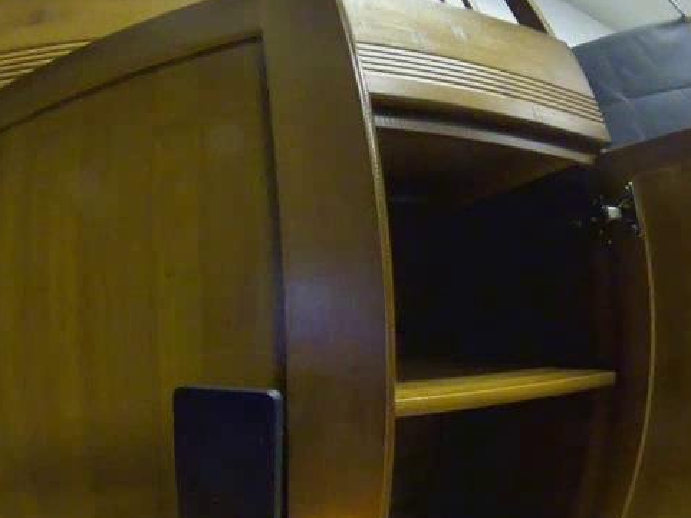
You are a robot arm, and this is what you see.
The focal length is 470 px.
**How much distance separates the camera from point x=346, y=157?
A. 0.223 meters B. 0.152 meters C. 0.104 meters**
B. 0.152 meters

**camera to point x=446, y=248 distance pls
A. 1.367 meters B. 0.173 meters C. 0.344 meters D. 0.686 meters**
D. 0.686 meters

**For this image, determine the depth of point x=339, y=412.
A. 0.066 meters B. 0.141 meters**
B. 0.141 meters

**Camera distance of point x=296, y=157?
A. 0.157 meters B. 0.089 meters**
A. 0.157 meters

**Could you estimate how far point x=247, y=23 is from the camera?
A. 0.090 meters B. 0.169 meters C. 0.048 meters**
B. 0.169 meters

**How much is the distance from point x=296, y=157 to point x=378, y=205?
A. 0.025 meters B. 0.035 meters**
B. 0.035 meters

